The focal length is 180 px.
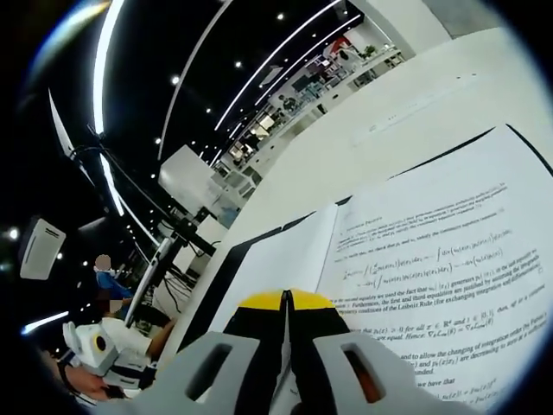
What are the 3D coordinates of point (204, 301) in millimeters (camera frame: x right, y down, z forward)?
(-155, 175, 303)

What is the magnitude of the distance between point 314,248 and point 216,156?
5.770 meters

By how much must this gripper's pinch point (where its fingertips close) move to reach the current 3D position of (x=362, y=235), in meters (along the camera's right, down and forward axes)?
(0.054, -0.044, 0.000)

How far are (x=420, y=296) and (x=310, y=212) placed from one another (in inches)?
7.07

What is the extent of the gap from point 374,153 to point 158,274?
504 mm

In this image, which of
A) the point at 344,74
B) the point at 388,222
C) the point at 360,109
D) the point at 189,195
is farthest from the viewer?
the point at 189,195

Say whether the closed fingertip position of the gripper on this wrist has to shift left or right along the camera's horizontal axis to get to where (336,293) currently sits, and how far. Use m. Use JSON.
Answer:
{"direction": "right", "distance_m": 0.031}

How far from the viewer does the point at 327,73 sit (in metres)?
3.302

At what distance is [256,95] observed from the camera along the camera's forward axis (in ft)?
16.242

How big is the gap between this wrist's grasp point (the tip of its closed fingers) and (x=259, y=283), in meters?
0.082

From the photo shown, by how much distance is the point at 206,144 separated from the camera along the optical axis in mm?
5065

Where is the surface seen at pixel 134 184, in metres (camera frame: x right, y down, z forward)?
(-0.482, -0.088, 0.440)

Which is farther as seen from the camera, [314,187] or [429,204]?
[314,187]

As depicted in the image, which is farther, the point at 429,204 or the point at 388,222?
the point at 388,222

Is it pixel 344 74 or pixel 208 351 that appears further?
pixel 344 74

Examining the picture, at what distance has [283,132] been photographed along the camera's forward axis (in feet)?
8.048

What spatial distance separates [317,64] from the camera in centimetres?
346.2

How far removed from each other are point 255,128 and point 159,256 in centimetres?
552.8

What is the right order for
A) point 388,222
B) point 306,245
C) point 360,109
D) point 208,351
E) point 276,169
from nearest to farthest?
1. point 208,351
2. point 388,222
3. point 306,245
4. point 360,109
5. point 276,169

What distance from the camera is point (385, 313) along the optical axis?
0.238ft

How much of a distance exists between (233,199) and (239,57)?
327.7 centimetres

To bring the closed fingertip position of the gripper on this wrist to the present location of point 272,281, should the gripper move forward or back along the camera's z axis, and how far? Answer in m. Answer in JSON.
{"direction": "forward", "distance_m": 0.056}

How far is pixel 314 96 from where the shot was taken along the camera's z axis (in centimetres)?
458.0

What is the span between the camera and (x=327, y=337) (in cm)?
5.9

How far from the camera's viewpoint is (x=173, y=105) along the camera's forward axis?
2474 mm

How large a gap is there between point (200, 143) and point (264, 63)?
3.033m

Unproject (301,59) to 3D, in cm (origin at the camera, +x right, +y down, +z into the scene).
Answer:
(62.5, -519.7, 459.5)
